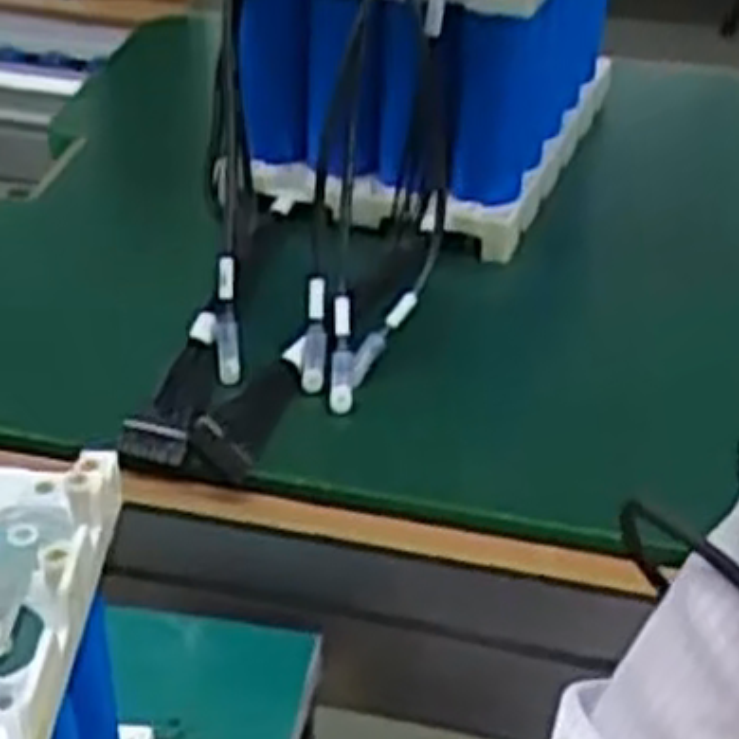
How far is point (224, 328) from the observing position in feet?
2.31

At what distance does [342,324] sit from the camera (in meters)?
0.71

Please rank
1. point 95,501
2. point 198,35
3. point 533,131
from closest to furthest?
point 95,501, point 533,131, point 198,35

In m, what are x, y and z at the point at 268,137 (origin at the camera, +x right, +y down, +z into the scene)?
(-0.058, -0.131, 0.827)

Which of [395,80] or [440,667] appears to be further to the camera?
[395,80]

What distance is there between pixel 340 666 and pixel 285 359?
15.0 cm

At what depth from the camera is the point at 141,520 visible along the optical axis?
0.64m

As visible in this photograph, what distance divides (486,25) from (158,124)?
282 millimetres

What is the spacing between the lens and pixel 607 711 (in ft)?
1.29

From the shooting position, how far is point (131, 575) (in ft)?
2.16

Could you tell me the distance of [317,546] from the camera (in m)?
0.62

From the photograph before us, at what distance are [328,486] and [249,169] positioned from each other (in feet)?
0.87

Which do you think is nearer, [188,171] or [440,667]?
[440,667]

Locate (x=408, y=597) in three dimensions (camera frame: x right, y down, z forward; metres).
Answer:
(0.017, 0.100, 0.635)

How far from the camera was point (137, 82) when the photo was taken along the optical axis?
1034 mm

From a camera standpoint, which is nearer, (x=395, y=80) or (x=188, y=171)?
(x=395, y=80)

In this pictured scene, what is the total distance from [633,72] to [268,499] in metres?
0.52

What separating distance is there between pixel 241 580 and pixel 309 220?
0.25m

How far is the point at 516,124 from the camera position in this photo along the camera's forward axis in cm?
87.1

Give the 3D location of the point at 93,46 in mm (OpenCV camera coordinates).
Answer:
(-210, -246, 1115)

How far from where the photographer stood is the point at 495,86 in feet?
2.68

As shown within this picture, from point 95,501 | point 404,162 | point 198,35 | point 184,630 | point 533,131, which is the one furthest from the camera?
point 198,35

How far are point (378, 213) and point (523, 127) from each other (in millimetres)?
119
